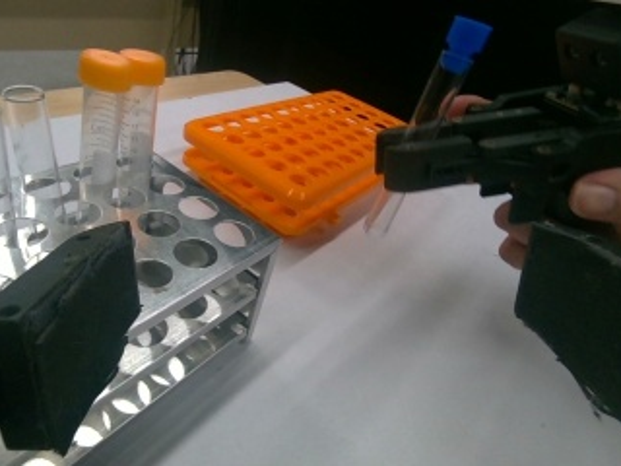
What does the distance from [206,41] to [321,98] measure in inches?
44.84

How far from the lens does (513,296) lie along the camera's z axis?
1.157ft

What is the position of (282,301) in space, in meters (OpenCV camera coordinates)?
(-0.019, 0.044, 0.271)

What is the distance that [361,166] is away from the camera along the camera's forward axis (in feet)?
1.157

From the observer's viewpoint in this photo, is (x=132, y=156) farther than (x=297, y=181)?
No

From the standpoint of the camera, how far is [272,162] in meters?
0.316

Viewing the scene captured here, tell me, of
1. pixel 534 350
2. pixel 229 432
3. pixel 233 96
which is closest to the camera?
pixel 229 432

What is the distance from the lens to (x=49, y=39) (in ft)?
4.608

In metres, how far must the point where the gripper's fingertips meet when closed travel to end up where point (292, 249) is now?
0.206

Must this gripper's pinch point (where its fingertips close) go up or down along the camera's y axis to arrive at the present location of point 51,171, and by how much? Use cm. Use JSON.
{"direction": "up", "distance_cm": 2.8}

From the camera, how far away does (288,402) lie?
0.215m

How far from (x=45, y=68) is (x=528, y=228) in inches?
77.01

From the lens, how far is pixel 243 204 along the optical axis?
1.043 ft

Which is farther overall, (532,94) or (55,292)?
(532,94)

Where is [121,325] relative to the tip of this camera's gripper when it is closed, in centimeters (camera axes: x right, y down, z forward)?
(-4.0, 1.7, -3.0)

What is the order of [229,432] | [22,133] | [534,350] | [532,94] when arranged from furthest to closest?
[534,350] → [532,94] → [229,432] → [22,133]

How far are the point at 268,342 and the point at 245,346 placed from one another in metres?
0.014

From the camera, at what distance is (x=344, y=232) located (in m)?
0.357

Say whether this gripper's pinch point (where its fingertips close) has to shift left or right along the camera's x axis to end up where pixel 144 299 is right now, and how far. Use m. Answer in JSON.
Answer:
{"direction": "left", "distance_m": 0.062}

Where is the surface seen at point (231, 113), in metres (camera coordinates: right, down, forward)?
(-0.069, -0.104, 0.363)

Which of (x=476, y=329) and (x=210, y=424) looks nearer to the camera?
(x=210, y=424)

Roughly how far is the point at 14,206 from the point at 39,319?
5.25 inches

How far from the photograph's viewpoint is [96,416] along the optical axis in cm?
16.2

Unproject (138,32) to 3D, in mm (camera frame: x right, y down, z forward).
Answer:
(-689, -806, 1639)

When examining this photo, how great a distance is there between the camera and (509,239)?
0.270 m

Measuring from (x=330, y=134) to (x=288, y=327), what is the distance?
0.198 m

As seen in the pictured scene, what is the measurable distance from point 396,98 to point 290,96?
2.243ft
